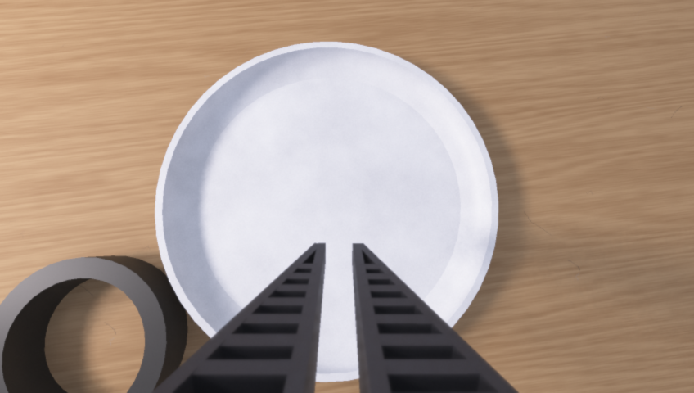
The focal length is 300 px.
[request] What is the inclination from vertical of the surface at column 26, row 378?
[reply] ~0°
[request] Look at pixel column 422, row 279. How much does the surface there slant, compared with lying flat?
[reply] ~0°
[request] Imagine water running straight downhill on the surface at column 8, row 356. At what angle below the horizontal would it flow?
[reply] ~90°
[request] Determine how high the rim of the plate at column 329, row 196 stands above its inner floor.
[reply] ~0.015 metres
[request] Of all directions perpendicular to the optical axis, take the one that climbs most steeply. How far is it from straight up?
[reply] ~81°
